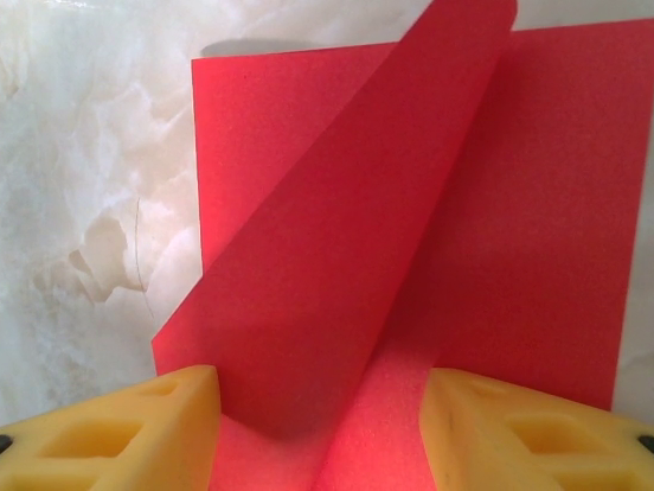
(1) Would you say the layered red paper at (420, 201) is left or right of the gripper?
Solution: I'm going with right.
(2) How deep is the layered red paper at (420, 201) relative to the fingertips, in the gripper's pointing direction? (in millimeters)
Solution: 6 mm from the fingertips.
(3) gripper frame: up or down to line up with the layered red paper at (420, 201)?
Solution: Shift up.
